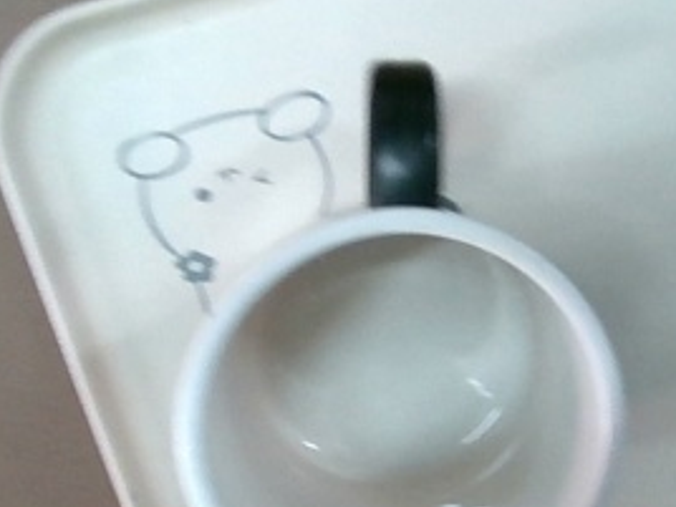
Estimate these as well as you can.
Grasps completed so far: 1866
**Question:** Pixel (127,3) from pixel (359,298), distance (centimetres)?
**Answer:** 10.2 cm

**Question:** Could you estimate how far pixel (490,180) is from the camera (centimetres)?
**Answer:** 28.2 cm

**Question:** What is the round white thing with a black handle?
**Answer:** A mug

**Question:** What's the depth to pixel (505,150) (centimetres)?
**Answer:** 28.1 cm

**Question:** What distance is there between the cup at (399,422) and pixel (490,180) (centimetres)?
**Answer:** 7.7 cm

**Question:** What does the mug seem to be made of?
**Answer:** It looks like glazed ceramic.

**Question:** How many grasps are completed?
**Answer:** 1866 grasps

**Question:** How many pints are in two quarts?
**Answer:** Four pints

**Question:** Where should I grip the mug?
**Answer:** By its handle

